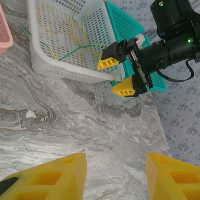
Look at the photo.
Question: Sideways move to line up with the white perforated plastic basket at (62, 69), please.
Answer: left: 4.5 inches

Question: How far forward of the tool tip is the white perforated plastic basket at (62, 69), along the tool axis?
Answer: 10.8 inches

